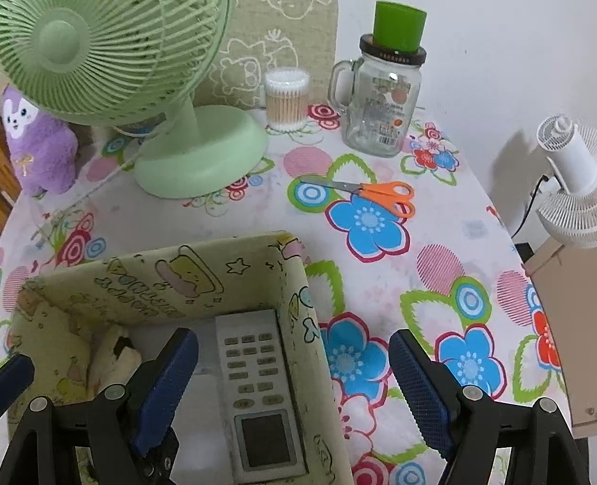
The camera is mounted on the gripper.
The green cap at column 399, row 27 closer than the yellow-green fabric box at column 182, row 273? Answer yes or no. No
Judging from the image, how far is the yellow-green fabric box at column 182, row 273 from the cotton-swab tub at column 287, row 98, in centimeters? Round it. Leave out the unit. 26
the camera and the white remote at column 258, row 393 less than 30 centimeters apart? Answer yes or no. Yes
